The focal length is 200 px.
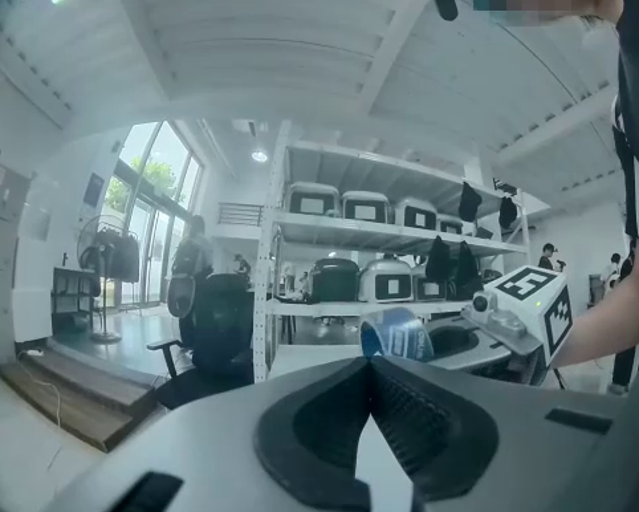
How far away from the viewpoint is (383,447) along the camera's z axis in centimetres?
41.0

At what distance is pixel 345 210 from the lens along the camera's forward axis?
1.082 m

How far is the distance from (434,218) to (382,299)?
621 mm

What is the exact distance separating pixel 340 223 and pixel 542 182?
3.674 m

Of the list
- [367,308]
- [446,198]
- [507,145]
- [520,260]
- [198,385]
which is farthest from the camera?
[520,260]

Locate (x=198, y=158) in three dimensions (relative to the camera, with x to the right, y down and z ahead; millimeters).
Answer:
(-3563, -2748, 5239)

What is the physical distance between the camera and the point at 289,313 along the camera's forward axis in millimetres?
881

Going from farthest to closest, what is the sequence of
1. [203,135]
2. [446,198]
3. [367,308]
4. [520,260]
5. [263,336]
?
1. [203,135]
2. [520,260]
3. [446,198]
4. [367,308]
5. [263,336]

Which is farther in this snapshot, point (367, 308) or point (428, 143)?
point (428, 143)

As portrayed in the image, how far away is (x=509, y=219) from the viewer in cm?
103.3

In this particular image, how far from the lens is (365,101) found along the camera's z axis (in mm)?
1499

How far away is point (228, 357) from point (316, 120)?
2.056m

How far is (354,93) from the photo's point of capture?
1561mm

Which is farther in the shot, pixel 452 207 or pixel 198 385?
pixel 452 207

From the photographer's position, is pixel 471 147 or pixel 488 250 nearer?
pixel 488 250

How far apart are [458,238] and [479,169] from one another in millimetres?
1431

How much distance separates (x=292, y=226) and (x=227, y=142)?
221.00 inches

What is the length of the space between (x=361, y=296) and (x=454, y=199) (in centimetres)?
108.4

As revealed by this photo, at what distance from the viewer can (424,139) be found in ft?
5.585

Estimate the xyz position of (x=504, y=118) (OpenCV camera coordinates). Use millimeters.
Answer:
(1834, -1503, 1283)

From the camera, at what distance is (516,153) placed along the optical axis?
149.0cm

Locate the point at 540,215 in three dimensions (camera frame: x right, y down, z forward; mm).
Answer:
(4932, -1011, 2802)

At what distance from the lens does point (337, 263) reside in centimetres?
111.3
